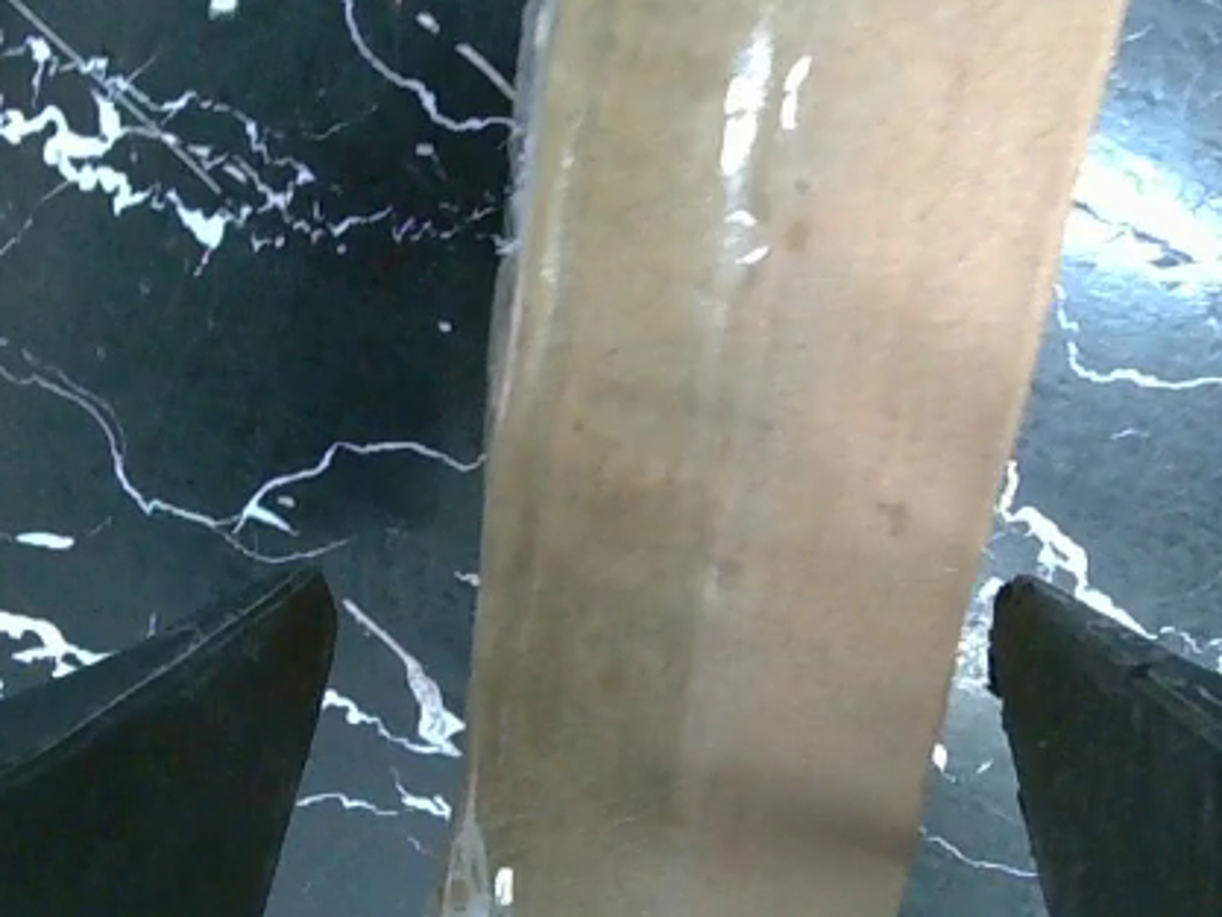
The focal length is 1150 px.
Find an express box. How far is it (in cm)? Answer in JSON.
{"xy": [783, 414], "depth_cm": 10.8}
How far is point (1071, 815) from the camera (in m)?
0.122
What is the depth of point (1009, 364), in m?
0.108
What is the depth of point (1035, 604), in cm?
13.5
